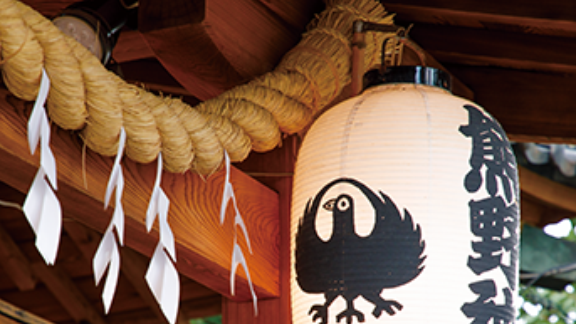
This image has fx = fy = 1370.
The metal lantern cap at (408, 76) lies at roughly 2.7 m from the camera.
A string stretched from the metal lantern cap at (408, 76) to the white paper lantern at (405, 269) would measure 0.4 m.
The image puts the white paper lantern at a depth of 2.5 m.
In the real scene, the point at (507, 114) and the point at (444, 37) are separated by 0.3 m, point to point.
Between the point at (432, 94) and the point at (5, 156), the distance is 0.9 m.
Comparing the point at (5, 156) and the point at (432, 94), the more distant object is the point at (432, 94).
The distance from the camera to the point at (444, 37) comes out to 3.3 m.
